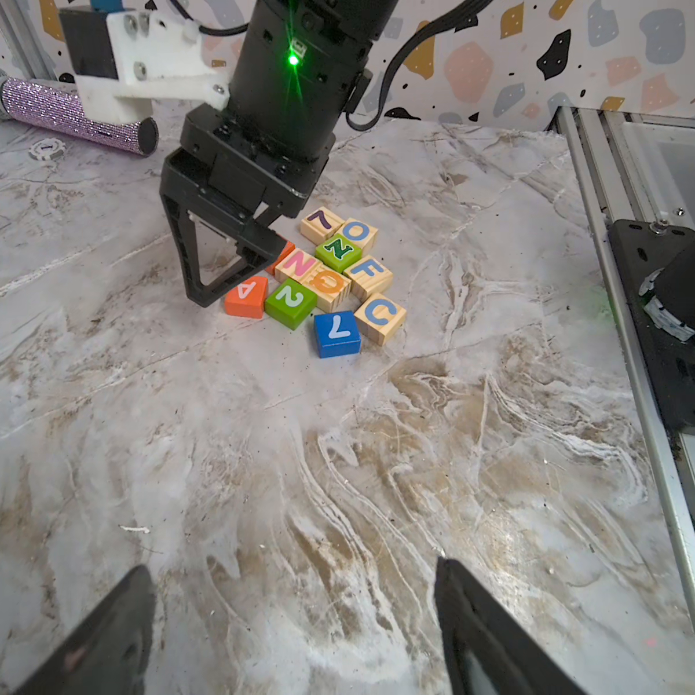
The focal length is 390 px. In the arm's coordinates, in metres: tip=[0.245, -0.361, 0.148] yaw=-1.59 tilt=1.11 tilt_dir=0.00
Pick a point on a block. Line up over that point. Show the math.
Block: at (380, 317)
Going straight down, the gripper lands at: (306, 628)
Offset right in the image: about 0.059 m
Offset up in the image: about 0.185 m
Image right, in the arm's axes = (cos(yaw), sin(yaw)) = (cos(-1.59), sin(-1.59)) = (-0.019, -1.000)
Image up, in the arm's axes = (-sin(yaw), cos(yaw)) = (1.000, -0.019)
Move = offset right * image right + offset up * image up = 0.059 * (-0.019, -1.000) + 0.185 * (1.000, -0.019) = (0.184, -0.063) m
Target = tip + move = (0.245, -0.361) + (0.184, -0.063) = (0.429, -0.424) m
Length of the move = sqrt(0.184^2 + (-0.063)^2) = 0.194 m
Lined up before the move (within 0.02 m)? 0.194 >= 0.02, so no
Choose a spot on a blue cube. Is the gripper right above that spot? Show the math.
Blue cube: at (337, 329)
Going straight down, the gripper lands at: (306, 628)
Offset right in the image: about 0.026 m
Offset up in the image: about 0.174 m
Image right, in the arm's axes = (cos(yaw), sin(yaw)) = (cos(-1.59), sin(-1.59)) = (-0.019, -1.000)
Image up, in the arm's axes = (-sin(yaw), cos(yaw)) = (1.000, -0.019)
Move = offset right * image right + offset up * image up = 0.026 * (-0.019, -1.000) + 0.174 * (1.000, -0.019) = (0.174, -0.029) m
Target = tip + move = (0.245, -0.361) + (0.174, -0.029) = (0.419, -0.390) m
Length of the move = sqrt(0.174^2 + (-0.029)^2) = 0.176 m
Lined up (within 0.02 m)? 0.176 >= 0.02, so no
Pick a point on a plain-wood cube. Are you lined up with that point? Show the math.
Plain-wood cube: at (322, 223)
Going straight down, the gripper lands at: (306, 628)
Offset right in the image: about 0.018 m
Offset up in the image: about 0.289 m
Image right, in the arm's axes = (cos(yaw), sin(yaw)) = (cos(-1.59), sin(-1.59)) = (-0.019, -1.000)
Image up, in the arm's axes = (-sin(yaw), cos(yaw)) = (1.000, -0.019)
Move = offset right * image right + offset up * image up = 0.018 * (-0.019, -1.000) + 0.289 * (1.000, -0.019) = (0.289, -0.023) m
Target = tip + move = (0.245, -0.361) + (0.289, -0.023) = (0.534, -0.384) m
Length of the move = sqrt(0.289^2 + (-0.023)^2) = 0.290 m
Lined up (within 0.02 m)? 0.290 >= 0.02, so no
